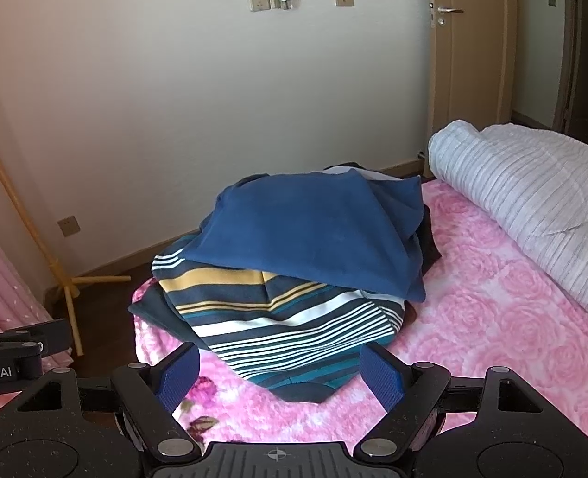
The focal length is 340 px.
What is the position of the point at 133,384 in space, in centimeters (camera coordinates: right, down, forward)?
(-3.9, 3.5, 7.3)

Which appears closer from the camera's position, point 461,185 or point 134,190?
point 461,185

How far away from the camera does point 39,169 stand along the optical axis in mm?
1064

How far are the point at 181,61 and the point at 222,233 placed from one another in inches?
35.14

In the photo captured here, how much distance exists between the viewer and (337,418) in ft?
1.392

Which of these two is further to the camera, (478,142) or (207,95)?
(207,95)

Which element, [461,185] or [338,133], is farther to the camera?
[338,133]

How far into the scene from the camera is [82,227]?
1282mm

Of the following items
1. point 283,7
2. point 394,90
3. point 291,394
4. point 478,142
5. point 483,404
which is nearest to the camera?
point 483,404

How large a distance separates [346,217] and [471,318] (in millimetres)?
289

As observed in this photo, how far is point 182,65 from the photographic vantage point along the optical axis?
1127 millimetres

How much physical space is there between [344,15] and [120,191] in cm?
120.4

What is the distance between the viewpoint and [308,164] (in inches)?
63.62

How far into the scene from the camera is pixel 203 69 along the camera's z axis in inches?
45.94

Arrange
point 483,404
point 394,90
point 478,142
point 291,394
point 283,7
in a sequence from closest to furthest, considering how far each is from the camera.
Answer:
point 483,404
point 291,394
point 478,142
point 283,7
point 394,90

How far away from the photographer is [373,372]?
10.6cm

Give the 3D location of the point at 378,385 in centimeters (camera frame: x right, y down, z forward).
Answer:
(2.7, 4.6, 10.1)

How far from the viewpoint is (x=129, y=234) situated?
4.633 feet

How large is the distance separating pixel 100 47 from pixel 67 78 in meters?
0.165

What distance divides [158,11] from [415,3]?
118.2 cm

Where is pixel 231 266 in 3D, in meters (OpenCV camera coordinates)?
(-0.101, 0.044, 0.550)

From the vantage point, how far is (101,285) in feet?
4.656

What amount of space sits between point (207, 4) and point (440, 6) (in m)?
1.111
